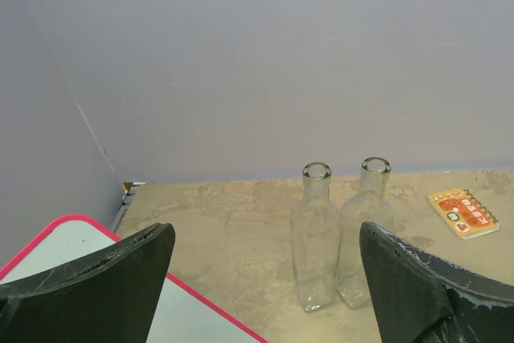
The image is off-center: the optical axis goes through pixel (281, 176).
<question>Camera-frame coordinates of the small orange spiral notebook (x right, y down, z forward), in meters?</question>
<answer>[0.348, 0.078, 0.569]</answer>
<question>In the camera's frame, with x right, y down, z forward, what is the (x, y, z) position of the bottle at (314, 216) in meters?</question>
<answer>[0.036, 0.044, 0.342]</answer>
